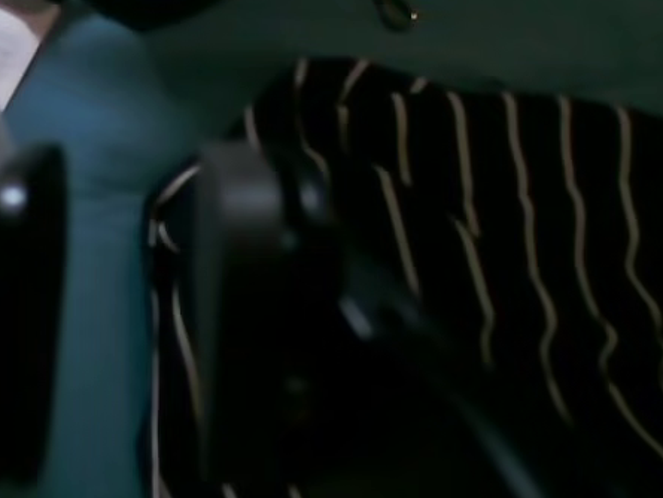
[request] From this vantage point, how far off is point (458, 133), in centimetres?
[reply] ~39.0 centimetres.
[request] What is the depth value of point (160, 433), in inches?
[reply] ~13.6 inches.
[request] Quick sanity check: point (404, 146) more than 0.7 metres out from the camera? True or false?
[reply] False.
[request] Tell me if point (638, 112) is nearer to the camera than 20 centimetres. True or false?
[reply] False.
